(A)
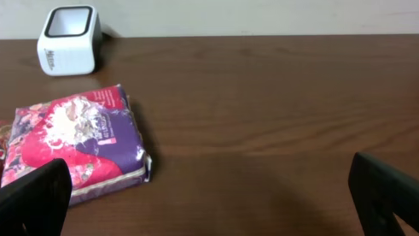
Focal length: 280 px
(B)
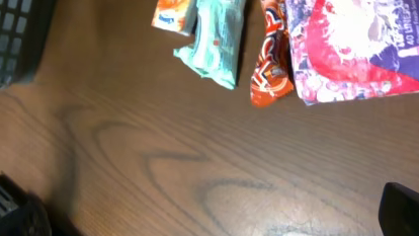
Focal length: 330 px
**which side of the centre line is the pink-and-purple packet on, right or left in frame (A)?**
Left.

